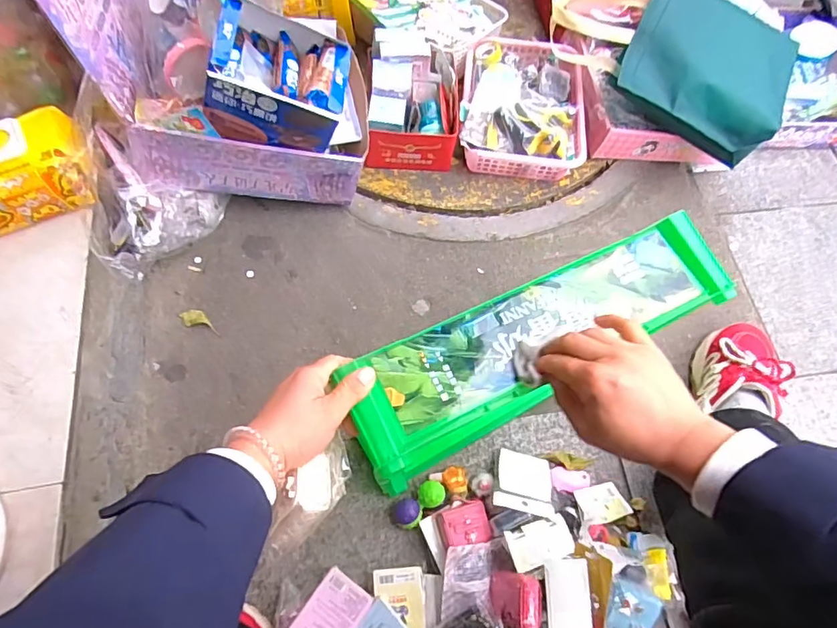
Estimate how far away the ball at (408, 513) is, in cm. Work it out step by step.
Edge pixels: (406, 498), (406, 529)
Actual span ≈ 4.0 cm
Span in the image = 529 - 498 = 31 px
Focal length ≈ 510 px
Distance from the camera = focal length × actual span / span in the image = 510 × 4.0 / 31 = 65.8 cm
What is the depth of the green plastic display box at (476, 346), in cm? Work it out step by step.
Edge pixels: (357, 438), (702, 235)
Actual span ≈ 37.0 cm
Span in the image = √((702 - 357)² + (438 - 235)²) = 400 px
Distance from the camera = focal length × actual span / span in the image = 510 × 37.0 / 400 = 47.2 cm
